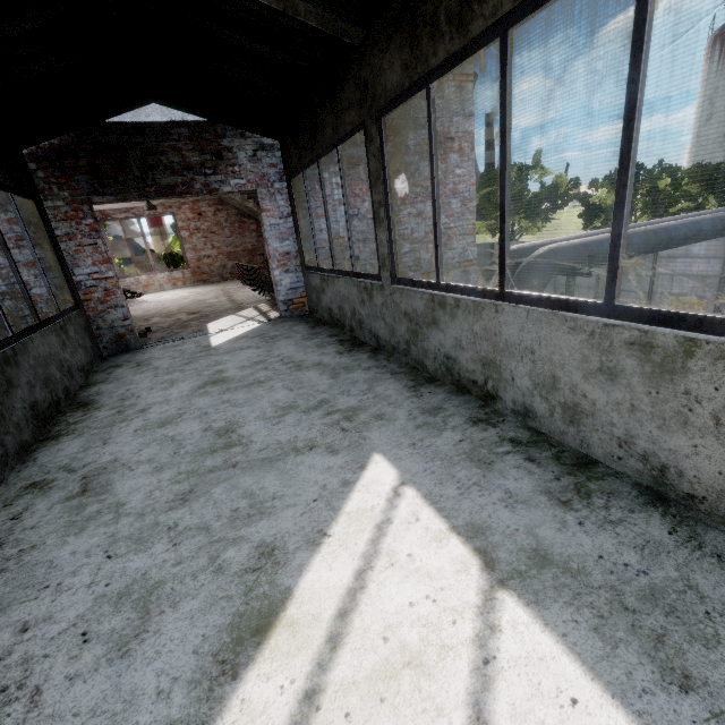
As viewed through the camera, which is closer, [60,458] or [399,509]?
[399,509]

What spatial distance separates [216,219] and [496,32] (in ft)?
49.7

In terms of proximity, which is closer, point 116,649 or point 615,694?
point 615,694

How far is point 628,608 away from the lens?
1305 millimetres

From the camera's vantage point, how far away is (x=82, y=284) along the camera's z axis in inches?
213

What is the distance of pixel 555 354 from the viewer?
2139 millimetres

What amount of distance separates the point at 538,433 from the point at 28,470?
3.71m

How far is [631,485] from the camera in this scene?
6.08ft

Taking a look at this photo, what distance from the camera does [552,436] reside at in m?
2.32

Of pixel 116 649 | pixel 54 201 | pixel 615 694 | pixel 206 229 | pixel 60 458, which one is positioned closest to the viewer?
pixel 615 694

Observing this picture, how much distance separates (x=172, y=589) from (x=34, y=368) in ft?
10.4

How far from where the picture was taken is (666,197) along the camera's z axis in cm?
2312

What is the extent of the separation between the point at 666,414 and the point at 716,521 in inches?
19.4

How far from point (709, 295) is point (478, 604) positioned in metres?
23.0

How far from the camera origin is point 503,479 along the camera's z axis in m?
2.01

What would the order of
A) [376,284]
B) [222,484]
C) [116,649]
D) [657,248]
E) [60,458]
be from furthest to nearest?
[657,248] > [376,284] > [60,458] > [222,484] > [116,649]

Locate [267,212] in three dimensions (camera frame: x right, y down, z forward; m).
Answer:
(-1.62, -2.57, 6.20)

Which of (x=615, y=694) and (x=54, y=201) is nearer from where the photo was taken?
(x=615, y=694)

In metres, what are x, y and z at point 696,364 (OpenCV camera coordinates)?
(1.40, 0.01, 1.52)

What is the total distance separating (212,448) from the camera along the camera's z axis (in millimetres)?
2717

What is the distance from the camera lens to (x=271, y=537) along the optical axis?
183 cm

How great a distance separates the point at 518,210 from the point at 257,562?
30272 mm

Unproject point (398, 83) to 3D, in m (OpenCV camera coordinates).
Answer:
(0.28, -2.17, 2.82)
